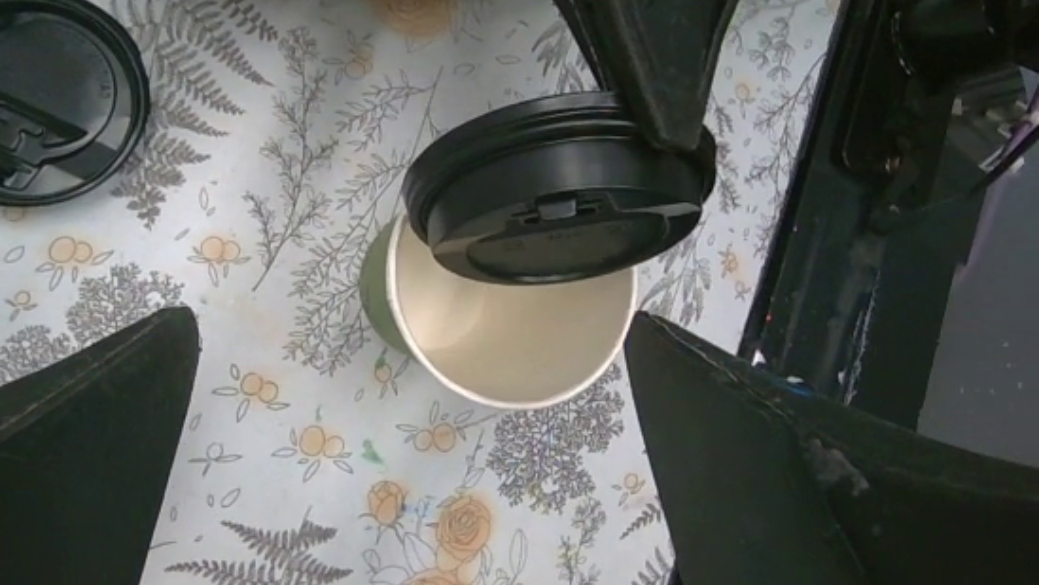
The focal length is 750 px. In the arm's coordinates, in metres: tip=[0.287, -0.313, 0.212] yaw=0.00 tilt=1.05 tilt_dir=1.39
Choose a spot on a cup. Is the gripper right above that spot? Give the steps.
Cup: at (511, 347)
Going straight down, the gripper lands at: (289, 340)
Gap right in the picture ≈ 0.076 m
Gap up in the picture ≈ -0.003 m
Picture right, in the arm's axes = (cos(yaw), sin(yaw)) = (cos(0.00), sin(0.00)) = (1.000, 0.000)
Picture up, in the arm's axes = (-sin(yaw), cos(yaw)) = (0.000, 1.000)
Move = gap right × picture right + gap up × picture up = 0.076 × (1.000, 0.000) + (-0.003) × (0.000, 1.000) = (0.076, -0.003) m
Target = tip + move = (0.287, -0.313) + (0.076, -0.003) = (0.363, -0.316) m
Distance to move = √(0.076² + (-0.003)²) = 0.076 m
Lined up (within 0.02 m)? 0.076 ≥ 0.02, so no
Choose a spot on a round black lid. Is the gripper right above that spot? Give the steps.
Round black lid: at (19, 82)
Going straight down, the gripper lands at: (289, 340)
Gap right in the picture ≈ -0.112 m
Gap up in the picture ≈ 0.100 m
Picture right, in the arm's axes = (cos(yaw), sin(yaw)) = (cos(0.00), sin(0.00)) = (1.000, 0.000)
Picture up, in the arm's axes = (-sin(yaw), cos(yaw)) = (0.000, 1.000)
Move = gap right × picture right + gap up × picture up = -0.112 × (1.000, 0.000) + 0.100 × (0.000, 1.000) = (-0.112, 0.100) m
Target = tip + move = (0.287, -0.313) + (-0.112, 0.100) = (0.175, -0.213) m
Distance to move = √((-0.112)² + 0.100²) = 0.150 m
Lined up (within 0.02 m)? 0.150 ≥ 0.02, so no
